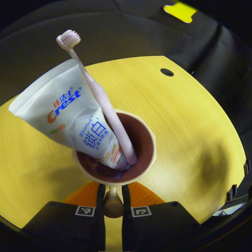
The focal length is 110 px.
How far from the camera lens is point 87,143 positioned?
0.070m

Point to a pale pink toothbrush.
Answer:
(97, 92)

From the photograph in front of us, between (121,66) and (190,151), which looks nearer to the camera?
(190,151)

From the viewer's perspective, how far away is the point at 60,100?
0.161 feet

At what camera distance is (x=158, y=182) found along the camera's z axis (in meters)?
0.193

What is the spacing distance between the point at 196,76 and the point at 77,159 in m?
0.766

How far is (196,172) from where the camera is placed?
0.690 ft

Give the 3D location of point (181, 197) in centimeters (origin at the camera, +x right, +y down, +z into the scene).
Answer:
(13.0, 17.4, 17.8)

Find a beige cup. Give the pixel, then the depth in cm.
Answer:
[148, 138], 10.2 cm

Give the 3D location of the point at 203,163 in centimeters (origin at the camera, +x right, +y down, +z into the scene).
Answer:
(20.2, 10.5, 22.3)

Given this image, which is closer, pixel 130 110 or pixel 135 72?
pixel 130 110

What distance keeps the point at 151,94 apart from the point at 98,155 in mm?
266

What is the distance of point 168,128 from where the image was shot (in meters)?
0.257

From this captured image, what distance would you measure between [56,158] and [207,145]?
1.219 ft

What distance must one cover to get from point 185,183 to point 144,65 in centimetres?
43.8

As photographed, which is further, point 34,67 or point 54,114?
point 34,67

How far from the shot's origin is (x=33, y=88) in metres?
0.039

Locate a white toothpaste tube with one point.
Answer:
[58,105]

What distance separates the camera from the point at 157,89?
309 millimetres

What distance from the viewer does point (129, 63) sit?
13.85 inches
